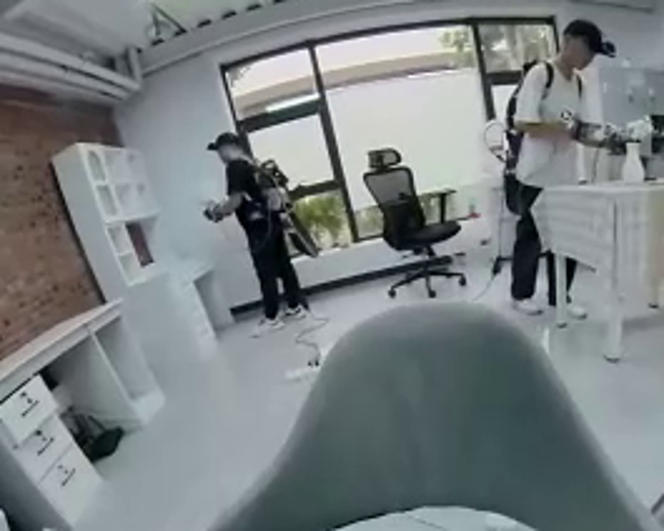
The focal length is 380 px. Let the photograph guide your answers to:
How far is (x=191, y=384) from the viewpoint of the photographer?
8.222ft

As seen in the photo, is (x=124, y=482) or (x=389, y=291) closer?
(x=124, y=482)

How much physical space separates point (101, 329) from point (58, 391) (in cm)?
46.7

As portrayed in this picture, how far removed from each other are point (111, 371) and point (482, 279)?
2774 mm

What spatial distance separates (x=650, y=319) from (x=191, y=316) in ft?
10.281

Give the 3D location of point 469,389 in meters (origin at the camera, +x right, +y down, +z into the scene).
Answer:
(0.150, 0.130, 0.380)

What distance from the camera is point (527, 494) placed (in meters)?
0.316

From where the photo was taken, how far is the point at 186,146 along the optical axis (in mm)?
3843

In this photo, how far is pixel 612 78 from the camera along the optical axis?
315.7 centimetres

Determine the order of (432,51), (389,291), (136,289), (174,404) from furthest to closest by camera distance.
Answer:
(432,51) > (389,291) > (136,289) > (174,404)

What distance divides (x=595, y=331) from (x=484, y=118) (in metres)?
2.882

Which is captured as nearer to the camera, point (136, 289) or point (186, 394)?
point (186, 394)

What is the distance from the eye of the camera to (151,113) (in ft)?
12.491

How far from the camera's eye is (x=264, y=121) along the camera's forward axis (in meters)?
4.008

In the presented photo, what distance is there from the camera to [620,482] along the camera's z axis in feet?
0.784

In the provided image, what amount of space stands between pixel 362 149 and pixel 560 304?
2697 mm

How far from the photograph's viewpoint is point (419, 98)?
394.7 cm

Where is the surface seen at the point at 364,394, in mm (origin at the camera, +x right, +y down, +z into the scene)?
(36, 150, 429)

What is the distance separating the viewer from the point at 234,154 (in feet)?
9.911

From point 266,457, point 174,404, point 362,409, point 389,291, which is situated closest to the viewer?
point 362,409

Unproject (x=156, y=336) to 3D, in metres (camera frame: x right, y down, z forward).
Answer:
(-1.355, 0.481, 2.863)

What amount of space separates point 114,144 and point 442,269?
132.82 inches

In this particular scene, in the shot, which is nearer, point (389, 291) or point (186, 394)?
point (186, 394)
